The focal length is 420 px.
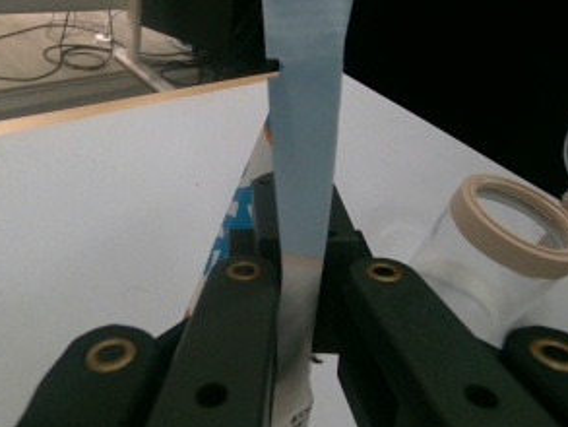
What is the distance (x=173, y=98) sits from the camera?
464 mm

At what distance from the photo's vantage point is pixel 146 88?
1.810 m

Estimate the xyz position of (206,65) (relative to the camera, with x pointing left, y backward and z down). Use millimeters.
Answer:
(378, -2025, -719)

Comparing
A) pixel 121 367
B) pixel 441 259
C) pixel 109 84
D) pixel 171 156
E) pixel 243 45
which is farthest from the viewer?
pixel 243 45

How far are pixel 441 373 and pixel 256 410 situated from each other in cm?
2.4

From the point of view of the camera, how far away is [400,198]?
418mm

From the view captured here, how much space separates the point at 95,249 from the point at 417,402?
26.3 cm

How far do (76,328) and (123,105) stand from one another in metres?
0.269

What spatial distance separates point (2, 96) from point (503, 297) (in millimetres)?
1767

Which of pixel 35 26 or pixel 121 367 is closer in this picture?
pixel 121 367

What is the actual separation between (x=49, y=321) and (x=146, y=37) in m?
2.237

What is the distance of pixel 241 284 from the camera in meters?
0.074

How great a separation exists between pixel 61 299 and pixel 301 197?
0.219 m

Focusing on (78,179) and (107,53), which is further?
(107,53)

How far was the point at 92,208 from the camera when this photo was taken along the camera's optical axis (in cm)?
30.1

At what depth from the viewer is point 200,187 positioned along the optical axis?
351 mm

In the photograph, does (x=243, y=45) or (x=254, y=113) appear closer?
(x=254, y=113)

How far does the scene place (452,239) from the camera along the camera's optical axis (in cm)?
27.2

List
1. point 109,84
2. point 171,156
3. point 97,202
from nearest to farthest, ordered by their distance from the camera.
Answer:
1. point 97,202
2. point 171,156
3. point 109,84

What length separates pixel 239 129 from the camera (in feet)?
1.440

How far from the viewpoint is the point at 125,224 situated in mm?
298

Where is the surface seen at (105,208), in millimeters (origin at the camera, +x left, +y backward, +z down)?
(132, -305, -4)

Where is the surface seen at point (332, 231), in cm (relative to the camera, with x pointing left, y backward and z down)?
(-1.0, -9.0, 0.4)
